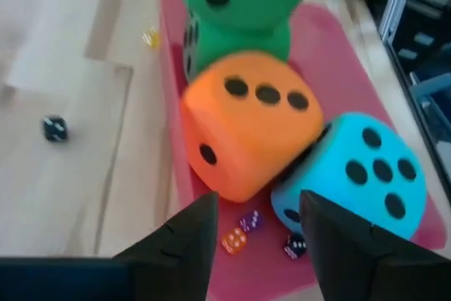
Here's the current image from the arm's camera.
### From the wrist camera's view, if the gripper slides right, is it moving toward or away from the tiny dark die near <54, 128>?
away from

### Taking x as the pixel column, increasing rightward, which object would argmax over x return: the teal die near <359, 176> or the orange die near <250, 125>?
the teal die

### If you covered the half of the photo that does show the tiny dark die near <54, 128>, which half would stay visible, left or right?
right

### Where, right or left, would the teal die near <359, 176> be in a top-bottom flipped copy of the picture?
right

